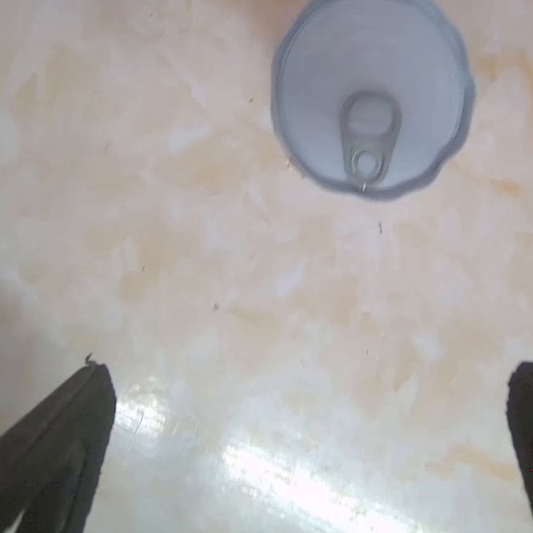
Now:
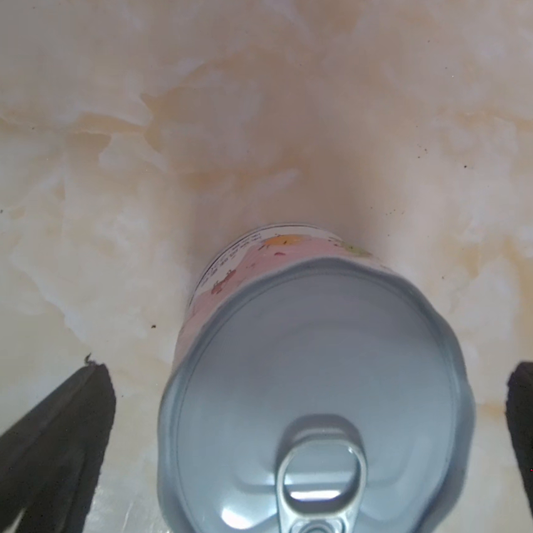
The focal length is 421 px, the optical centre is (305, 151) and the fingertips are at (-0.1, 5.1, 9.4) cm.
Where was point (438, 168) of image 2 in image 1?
out of view
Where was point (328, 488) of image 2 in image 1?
[376, 129]
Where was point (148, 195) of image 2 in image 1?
[246, 7]
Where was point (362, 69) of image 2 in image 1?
out of view
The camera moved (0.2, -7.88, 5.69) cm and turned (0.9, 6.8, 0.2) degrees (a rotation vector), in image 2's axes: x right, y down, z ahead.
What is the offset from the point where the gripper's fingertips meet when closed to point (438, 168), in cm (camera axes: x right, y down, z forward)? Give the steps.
Same point in image 1: out of view, so can't triangulate
Depth by eye ≈ 17.1 cm
Right of the camera = (x − centre x) × depth ÷ focal length = (438 − 305) × 17.1 ÷ 421 = 5.4 cm
Down from the camera = (y − centre y) × depth ÷ focal length = (168 − 151) × 17.1 ÷ 421 = 0.7 cm
Offset = (right, down, depth) − fingertips = (5.4, 0.7, 17.1) − (-0.1, 5.1, 9.4) = (5.5, -4.4, 7.7) cm
Between the fingers? no
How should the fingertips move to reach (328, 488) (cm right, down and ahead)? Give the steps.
Same point in image 1: (376, 129)
Lens distortion: small
With the camera's turn undone = (376, 129) rotated by (-0.9, -6.8, -0.2) degrees = (325, 136)
Shift in y = 136 − 488 = -352 px
Pixels from centre = 136 − 151 = -15 px
Depth = (focal length × move down − pixels from centre × move ahead) ÷ shift = (421 × (-7.88) − (-15) × 5.69) ÷ (-352) = (-3317.48 − (-85.35)) ÷ (-352) = -3232.13 ÷ (-352) = 9.2 cm
Right of the camera ≈ 0.5 cm
Down from the camera ≈ 6.9 cm
Offset = (right, down, depth) − fingertips = (0.5, 6.9, 9.2) − (-0.1, 5.1, 9.4) = (0.6, 1.8, -0.2) cm
Between the fingers? maybe
